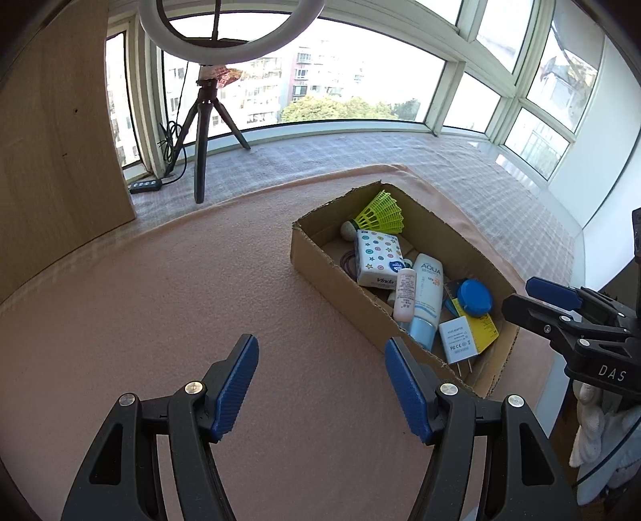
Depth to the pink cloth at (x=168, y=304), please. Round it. 9 in
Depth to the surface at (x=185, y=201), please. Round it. 13 in
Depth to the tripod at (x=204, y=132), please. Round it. 12 in
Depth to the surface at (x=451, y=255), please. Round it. 12 in
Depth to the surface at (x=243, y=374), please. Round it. 4 in
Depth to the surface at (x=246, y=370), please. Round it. 4 in
